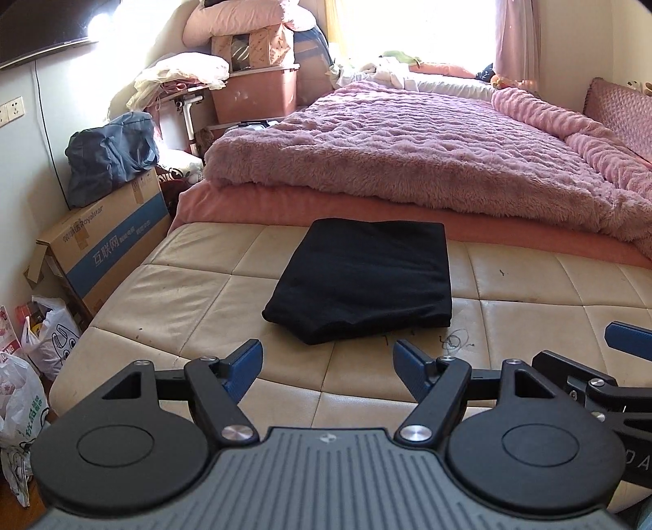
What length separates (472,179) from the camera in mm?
540

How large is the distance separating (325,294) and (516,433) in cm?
34.4

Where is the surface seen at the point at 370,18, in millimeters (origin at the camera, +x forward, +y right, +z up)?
(1775, 347, 2019)

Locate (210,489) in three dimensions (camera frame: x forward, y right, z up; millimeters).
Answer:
(42, -21, -39)

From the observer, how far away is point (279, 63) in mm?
1539

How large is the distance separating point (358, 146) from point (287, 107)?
147.1cm

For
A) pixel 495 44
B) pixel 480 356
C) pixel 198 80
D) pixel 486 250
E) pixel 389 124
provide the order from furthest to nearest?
pixel 495 44
pixel 198 80
pixel 389 124
pixel 486 250
pixel 480 356

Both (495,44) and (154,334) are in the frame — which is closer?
(154,334)

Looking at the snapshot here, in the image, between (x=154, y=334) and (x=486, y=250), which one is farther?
(x=486, y=250)

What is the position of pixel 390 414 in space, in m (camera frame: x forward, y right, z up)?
(0.288, 0.067, -0.148)

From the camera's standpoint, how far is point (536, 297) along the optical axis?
1.297 feet

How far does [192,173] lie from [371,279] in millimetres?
1379

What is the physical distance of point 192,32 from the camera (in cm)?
131.5

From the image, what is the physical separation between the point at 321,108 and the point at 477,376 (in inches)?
61.55

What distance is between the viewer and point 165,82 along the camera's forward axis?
43.88 inches

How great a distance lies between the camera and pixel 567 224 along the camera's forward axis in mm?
516

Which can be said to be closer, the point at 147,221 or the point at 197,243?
the point at 197,243

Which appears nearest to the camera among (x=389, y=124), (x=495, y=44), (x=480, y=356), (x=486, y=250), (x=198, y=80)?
(x=480, y=356)

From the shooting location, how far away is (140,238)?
1187 millimetres

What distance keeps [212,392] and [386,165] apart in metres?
0.571

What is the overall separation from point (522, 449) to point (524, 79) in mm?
2563

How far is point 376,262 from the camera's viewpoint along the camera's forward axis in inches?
17.19

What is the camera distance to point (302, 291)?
1.319ft
